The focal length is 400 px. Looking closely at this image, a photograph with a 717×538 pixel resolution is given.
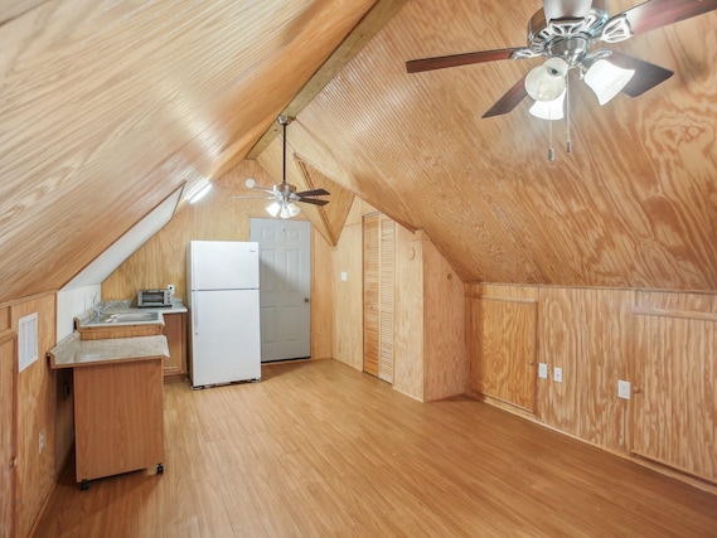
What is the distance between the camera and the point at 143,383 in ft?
9.09

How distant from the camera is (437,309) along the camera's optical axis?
14.2 ft

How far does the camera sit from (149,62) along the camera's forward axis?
101cm

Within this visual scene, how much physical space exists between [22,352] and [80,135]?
1.66 meters

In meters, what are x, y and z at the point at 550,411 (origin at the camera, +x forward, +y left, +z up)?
(3.58, -1.71, -1.27)

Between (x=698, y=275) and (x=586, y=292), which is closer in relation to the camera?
(x=698, y=275)

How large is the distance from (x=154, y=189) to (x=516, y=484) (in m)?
3.02

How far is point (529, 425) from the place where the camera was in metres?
3.65

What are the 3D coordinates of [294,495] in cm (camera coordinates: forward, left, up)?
(254, 41, -143)

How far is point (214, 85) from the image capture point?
5.39ft

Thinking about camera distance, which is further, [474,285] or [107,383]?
[474,285]

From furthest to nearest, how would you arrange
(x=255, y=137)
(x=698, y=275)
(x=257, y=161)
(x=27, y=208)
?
1. (x=257, y=161)
2. (x=255, y=137)
3. (x=698, y=275)
4. (x=27, y=208)

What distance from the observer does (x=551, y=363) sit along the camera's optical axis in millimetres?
3580

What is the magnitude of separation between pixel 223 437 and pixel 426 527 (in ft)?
6.31

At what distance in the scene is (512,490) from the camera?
258 cm

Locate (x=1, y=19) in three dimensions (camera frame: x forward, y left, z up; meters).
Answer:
(0.54, 0.47, 0.33)

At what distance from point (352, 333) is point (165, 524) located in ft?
12.2

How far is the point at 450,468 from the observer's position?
9.45 feet

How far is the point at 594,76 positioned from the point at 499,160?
114cm

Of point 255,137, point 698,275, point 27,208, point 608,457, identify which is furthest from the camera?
point 255,137

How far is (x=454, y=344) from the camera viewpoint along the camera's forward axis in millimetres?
4429

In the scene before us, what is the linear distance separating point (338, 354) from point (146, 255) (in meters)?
3.01

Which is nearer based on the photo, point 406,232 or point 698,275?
point 698,275
